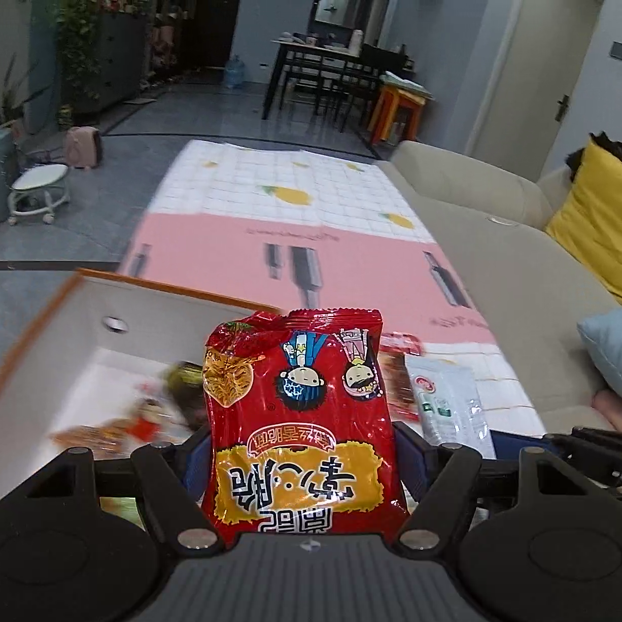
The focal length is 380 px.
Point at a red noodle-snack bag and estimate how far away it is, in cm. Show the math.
Pixel: (298, 421)
Endpoints: (210, 426), (391, 422)
Size in the image = sqrt((391 - 210)**2 + (426 - 422)**2) = 181 px
Actual size ~ 6.2 cm
Distance from the camera = focal length * actual size / size in the image = 380 * 6.2 / 181 = 13.0 cm
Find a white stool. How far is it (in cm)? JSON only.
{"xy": [41, 177], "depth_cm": 116.9}
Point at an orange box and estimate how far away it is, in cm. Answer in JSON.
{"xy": [53, 364], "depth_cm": 30.0}
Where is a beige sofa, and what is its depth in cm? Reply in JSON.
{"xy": [511, 264], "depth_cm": 78.2}
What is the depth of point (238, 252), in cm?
59.0
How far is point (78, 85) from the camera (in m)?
1.97
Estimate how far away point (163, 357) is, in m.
0.39
